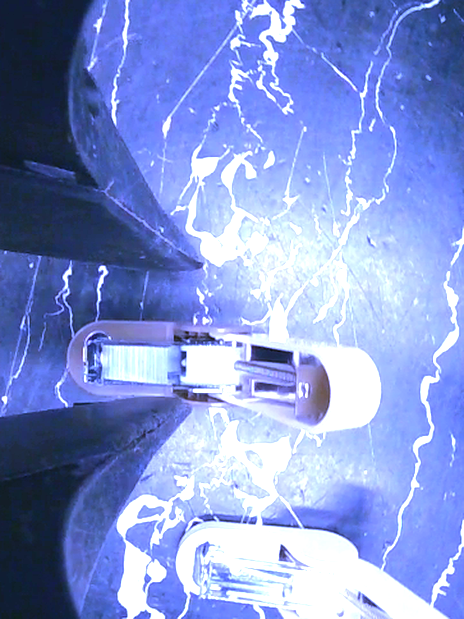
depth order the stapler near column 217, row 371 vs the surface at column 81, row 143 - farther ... the stapler near column 217, row 371
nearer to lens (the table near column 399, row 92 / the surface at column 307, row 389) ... the surface at column 307, row 389
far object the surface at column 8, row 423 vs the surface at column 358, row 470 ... the surface at column 358, row 470
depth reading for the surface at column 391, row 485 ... 19.2 centimeters
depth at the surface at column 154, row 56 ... 18.5 centimeters
